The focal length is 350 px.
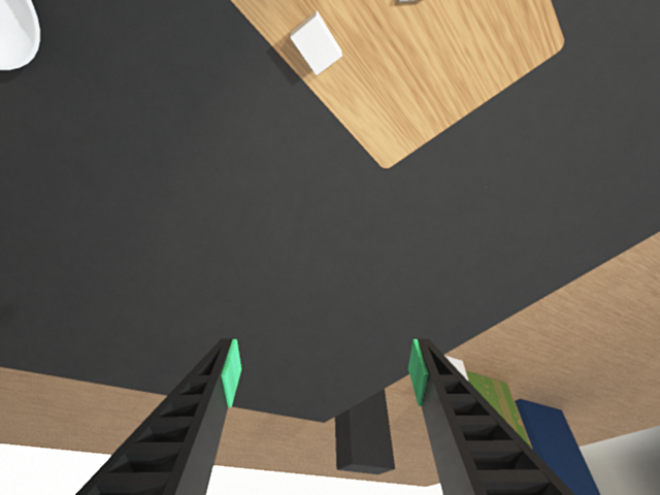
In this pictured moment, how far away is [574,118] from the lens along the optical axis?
37.7 centimetres

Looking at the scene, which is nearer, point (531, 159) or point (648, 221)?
point (531, 159)

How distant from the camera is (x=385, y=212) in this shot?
0.467 metres

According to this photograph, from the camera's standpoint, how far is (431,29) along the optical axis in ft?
1.023

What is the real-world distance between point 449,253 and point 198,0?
0.429 meters

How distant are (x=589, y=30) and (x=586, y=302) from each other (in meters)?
1.870

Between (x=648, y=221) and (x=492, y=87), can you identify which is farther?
(x=648, y=221)

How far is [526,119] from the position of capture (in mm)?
376

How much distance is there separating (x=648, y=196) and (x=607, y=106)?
17.3 cm

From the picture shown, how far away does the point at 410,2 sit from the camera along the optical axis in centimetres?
29.7

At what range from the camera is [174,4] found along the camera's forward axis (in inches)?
11.58

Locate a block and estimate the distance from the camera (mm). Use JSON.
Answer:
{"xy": [316, 43], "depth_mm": 303}

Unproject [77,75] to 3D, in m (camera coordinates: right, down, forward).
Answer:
(-0.238, -0.162, 0.333)

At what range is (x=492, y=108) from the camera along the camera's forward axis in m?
0.367

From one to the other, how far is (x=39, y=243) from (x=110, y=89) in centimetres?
28.5

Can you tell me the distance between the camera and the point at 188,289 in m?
0.575

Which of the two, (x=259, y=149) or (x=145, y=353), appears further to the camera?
(x=145, y=353)

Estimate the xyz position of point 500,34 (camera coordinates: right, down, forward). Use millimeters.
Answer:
(153, -191, 316)
